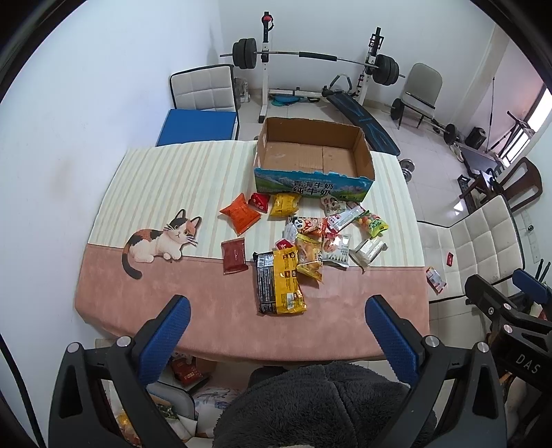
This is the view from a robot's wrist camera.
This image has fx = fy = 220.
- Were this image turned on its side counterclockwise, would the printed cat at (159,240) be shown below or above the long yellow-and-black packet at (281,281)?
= below
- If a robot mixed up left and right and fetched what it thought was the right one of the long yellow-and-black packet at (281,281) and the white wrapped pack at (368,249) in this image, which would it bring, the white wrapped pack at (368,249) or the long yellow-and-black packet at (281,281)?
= the long yellow-and-black packet
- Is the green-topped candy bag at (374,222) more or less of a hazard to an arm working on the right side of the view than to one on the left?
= more
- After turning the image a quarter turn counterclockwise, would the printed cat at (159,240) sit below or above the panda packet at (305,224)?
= below
